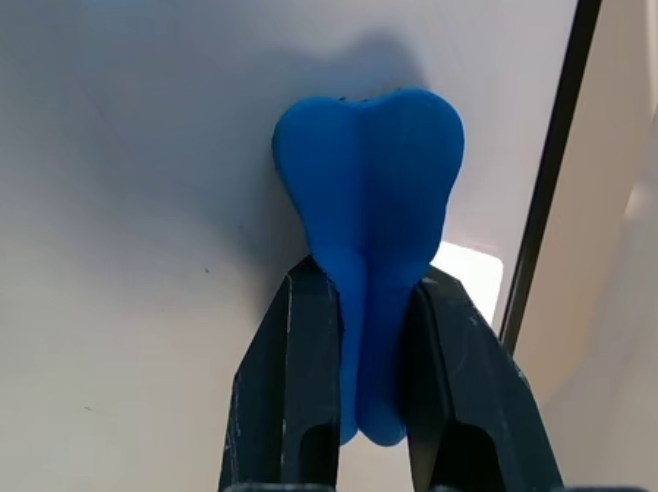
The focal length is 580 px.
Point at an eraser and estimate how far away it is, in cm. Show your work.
Location: (368, 199)
Edge pixels: (365, 100), (395, 444)
Size in the image = sqrt((395 - 365)**2 + (444 - 100)**2) = 345 px
Physical size ~ 6.7 cm
Distance from the camera = focal length * physical size / size in the image = 580 * 6.7 / 345 = 11.3 cm
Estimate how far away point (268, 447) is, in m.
0.076
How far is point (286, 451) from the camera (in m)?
0.074
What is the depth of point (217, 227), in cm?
13.5
